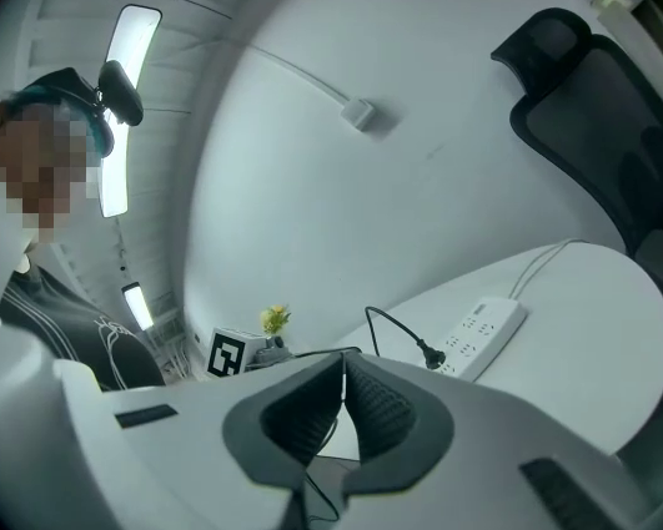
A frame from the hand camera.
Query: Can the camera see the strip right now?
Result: yes
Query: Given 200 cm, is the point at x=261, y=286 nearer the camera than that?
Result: yes
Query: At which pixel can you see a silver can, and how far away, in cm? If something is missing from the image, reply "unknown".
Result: unknown
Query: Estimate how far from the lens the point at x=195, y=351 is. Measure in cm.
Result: 332.4 cm
